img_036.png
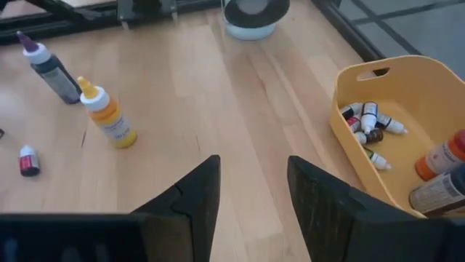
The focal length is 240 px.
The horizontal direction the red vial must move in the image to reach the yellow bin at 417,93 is right.
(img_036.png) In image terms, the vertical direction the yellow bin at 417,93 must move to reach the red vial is down.
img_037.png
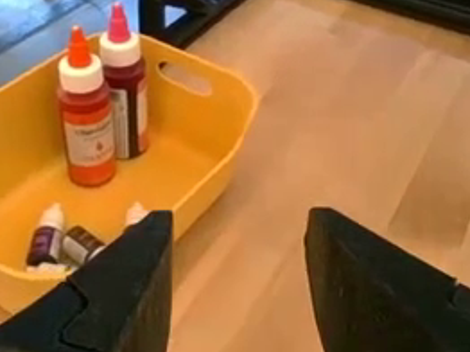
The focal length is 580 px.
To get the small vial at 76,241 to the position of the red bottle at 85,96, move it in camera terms 0.4 cm to the right, 9.2 cm up and 1.0 cm forward.
